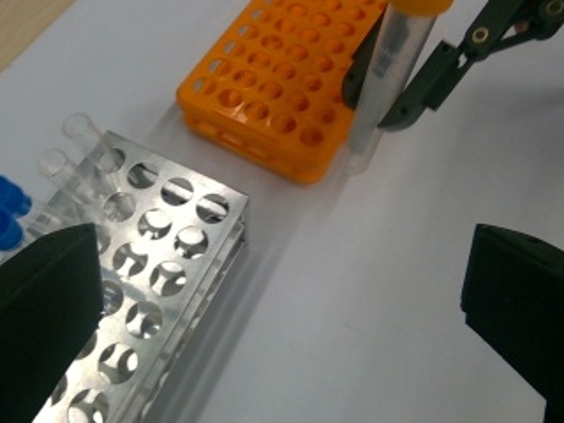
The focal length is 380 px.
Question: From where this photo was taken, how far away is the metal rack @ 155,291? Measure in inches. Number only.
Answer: 7.5

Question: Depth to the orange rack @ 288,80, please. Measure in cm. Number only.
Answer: 29.2

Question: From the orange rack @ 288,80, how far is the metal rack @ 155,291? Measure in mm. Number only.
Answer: 187

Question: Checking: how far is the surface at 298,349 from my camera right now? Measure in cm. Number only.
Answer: 25.9

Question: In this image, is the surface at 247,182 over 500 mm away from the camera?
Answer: No

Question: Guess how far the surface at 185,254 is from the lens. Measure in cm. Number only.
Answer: 20.3

